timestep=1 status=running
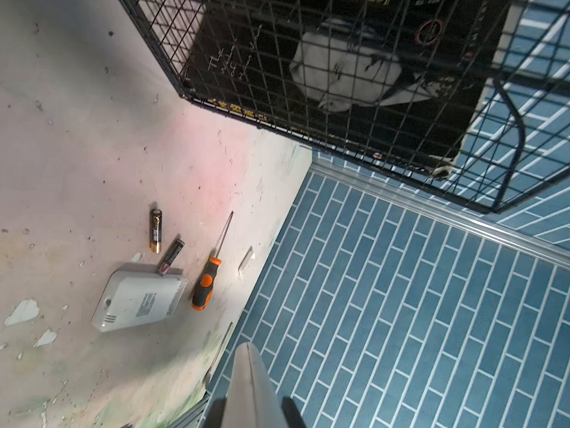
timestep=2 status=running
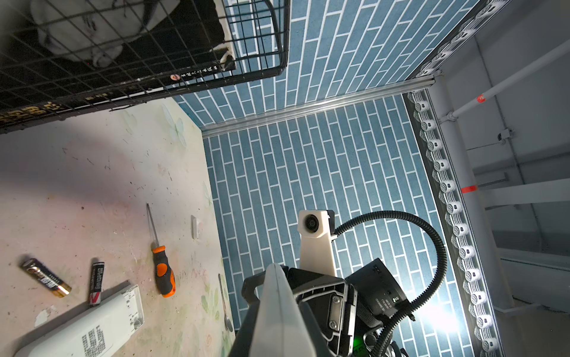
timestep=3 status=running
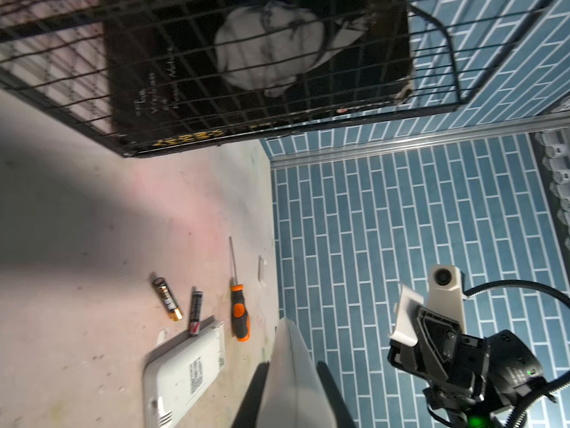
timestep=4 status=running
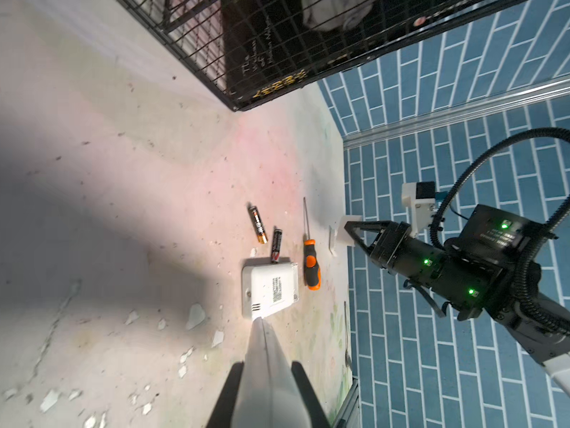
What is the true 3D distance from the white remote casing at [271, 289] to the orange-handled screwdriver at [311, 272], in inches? 5.7 inches
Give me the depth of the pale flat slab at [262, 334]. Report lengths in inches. 3.4 inches
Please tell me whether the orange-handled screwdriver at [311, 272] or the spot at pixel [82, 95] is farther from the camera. the orange-handled screwdriver at [311, 272]
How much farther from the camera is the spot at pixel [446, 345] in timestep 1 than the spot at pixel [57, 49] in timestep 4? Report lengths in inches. 24.1 inches
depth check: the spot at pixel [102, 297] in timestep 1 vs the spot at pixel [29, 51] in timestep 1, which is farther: the spot at pixel [102, 297] in timestep 1
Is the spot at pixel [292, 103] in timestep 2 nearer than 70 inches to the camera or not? yes
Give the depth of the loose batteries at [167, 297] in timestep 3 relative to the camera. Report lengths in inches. 8.4 inches
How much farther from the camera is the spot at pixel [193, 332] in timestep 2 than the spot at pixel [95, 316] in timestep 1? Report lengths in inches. 7.7 inches
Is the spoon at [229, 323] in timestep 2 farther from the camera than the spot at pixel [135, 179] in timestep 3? yes
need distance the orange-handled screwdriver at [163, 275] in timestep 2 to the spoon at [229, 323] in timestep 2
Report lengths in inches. 15.7 inches
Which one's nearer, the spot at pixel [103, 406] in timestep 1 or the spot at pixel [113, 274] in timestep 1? the spot at pixel [113, 274] in timestep 1
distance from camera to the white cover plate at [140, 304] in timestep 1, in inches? 10.2 inches
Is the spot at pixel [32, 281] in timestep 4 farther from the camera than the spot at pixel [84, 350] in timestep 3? no
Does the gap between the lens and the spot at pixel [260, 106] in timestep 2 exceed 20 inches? yes
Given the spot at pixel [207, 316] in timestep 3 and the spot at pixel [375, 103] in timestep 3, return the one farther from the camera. the spot at pixel [207, 316] in timestep 3
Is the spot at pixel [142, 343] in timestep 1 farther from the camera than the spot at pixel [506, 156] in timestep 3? no
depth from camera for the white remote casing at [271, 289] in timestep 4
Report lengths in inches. 10.5 inches
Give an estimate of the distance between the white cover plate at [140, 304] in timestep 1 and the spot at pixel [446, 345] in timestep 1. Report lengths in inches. 30.2 inches
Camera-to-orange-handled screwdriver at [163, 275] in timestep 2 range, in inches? 13.2 inches
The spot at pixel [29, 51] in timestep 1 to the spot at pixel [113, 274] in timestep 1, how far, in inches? 6.5 inches
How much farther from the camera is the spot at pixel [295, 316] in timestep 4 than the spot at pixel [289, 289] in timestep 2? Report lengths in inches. 10.8 inches
